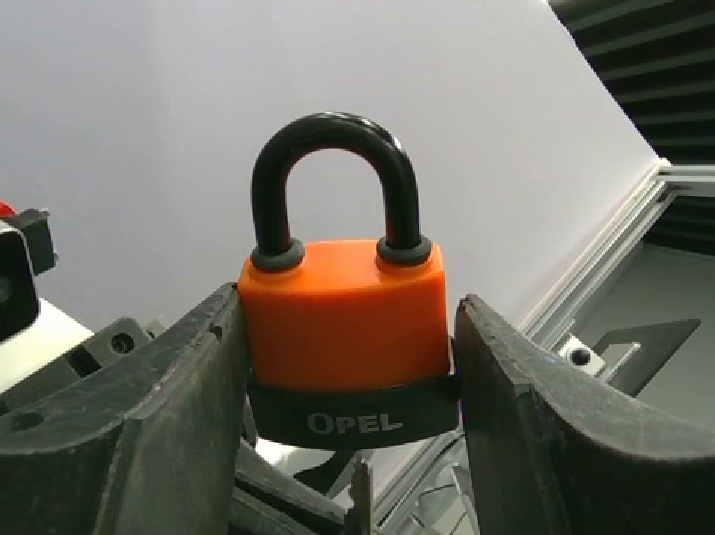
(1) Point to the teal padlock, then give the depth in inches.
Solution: teal padlock not visible
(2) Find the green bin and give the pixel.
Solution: not in the image
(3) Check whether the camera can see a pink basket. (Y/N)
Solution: N
